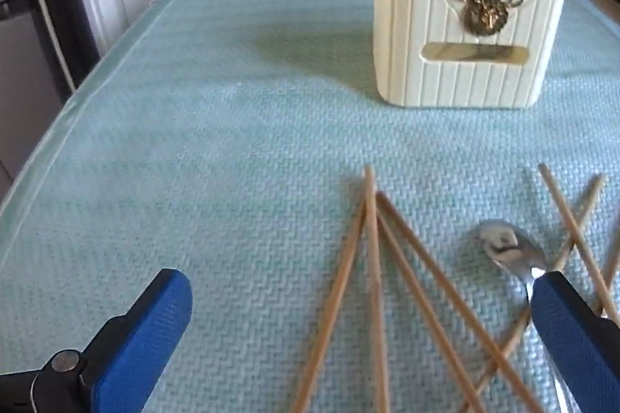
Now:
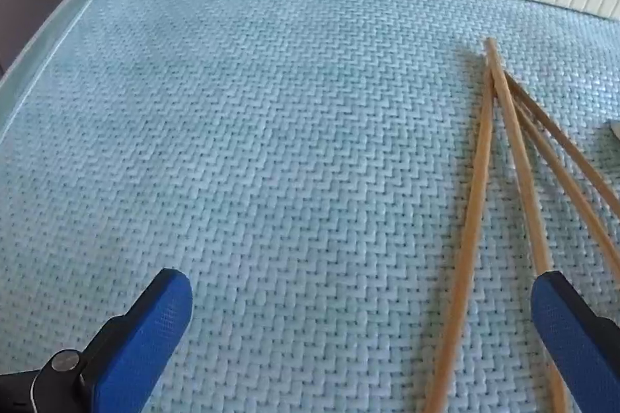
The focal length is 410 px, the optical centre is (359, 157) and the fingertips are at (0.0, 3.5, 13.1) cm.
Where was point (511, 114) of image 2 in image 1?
[374, 236]
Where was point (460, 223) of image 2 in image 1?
[318, 328]
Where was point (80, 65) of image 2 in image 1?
[58, 203]
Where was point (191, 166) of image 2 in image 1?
[134, 288]
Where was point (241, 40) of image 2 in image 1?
[173, 182]
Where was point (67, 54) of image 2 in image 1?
[48, 192]
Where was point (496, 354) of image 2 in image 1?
out of view
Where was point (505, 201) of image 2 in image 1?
[359, 310]
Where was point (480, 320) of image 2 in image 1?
[327, 401]
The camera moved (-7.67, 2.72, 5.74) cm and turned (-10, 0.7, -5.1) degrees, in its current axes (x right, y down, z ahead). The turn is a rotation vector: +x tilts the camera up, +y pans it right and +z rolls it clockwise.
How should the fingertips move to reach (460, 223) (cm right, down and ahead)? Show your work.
Match in image 1: (318, 328)
Lens distortion: small
Without the rotation = (318, 328) rotated by (10, -0.7, 5.1) degrees = (304, 245)
Shift in x = 304 - 460 = -156 px
Pixels from centre = 304 - 359 = -55 px
Depth = (focal length * move right - pixels from centre * move ahead) / shift = (410 * (-7.67) - (-55) * 5.74) / (-156) = (-3144.7 - (-315.7)) / (-156) = -2829 / (-156) = 18.1 cm
Right of the camera: about 4.6 cm
Down from the camera: about 3.0 cm
From the fingertips = (right, down, depth) - fingertips = (4.6, 3.0, 18.1) - (0.0, 3.5, 13.1) = (4.6, -0.5, 5.0) cm
Between the fingers? no
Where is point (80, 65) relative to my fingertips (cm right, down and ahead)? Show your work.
Match in image 1: (58, 203)
Lens distortion: too large to triangulate
Estimated depth: about 21.9 cm
Right of the camera: about -18.4 cm
Down from the camera: about -6.1 cm
From the fingertips = (right, down, depth) - fingertips = (-18.4, -6.1, 21.9) - (0.0, 3.5, 13.1) = (-18.4, -9.6, 8.8) cm
Between the fingers? no
